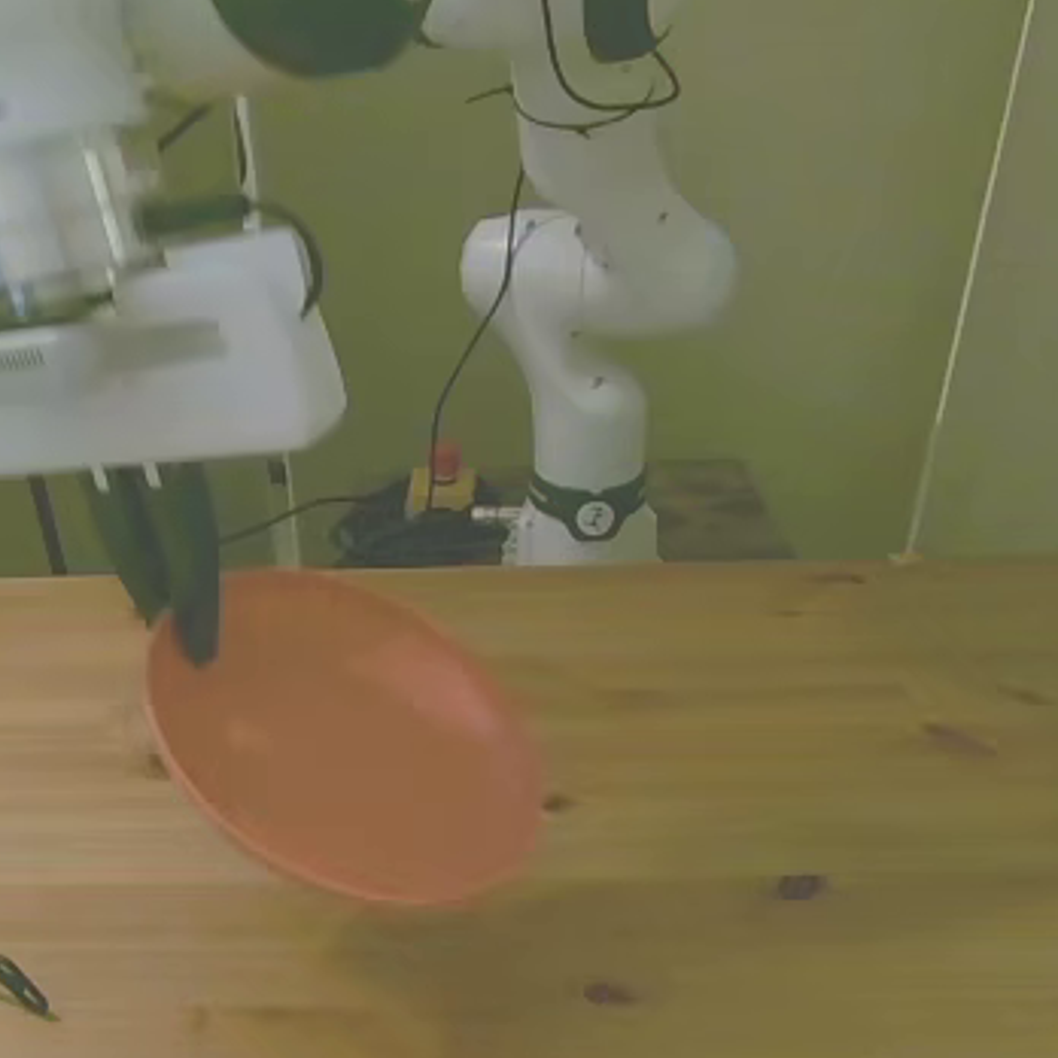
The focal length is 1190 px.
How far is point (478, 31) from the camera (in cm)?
79.6
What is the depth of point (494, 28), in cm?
78.8
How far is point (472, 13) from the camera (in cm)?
78.3
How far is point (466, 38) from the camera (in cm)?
81.0
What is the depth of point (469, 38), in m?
0.81
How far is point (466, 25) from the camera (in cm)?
79.6
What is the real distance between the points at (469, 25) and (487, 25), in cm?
1.4
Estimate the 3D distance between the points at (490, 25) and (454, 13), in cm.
2.7
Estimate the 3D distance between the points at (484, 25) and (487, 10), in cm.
1.3
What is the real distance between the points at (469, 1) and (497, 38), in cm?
3.1
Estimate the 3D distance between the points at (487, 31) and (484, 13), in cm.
1.5
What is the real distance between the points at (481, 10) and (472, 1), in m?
0.008
